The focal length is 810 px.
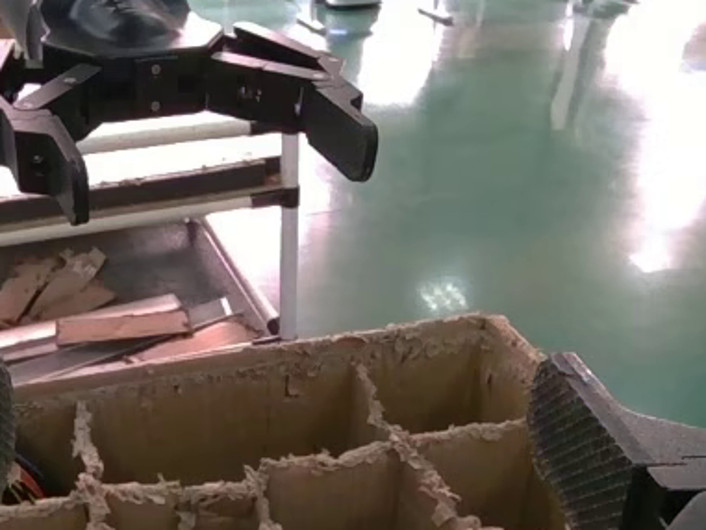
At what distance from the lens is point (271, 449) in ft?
1.773

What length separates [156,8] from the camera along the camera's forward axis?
1.136ft

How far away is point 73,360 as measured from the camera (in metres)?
1.432

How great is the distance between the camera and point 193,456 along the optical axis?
520 mm

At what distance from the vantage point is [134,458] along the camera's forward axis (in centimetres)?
50.2

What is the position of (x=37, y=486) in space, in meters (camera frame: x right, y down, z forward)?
(-0.188, 0.132, 0.452)

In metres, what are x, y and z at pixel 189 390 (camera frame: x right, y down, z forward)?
(-0.104, 0.080, 0.503)

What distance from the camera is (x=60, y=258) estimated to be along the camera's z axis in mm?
1736

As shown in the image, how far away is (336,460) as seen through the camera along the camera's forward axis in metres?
0.467

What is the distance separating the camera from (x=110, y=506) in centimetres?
41.8

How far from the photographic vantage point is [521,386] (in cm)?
53.8

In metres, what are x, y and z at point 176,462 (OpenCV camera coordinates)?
(-0.116, 0.130, 0.515)

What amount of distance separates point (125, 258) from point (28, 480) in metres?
1.359

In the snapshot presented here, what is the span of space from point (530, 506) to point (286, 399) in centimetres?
16.6
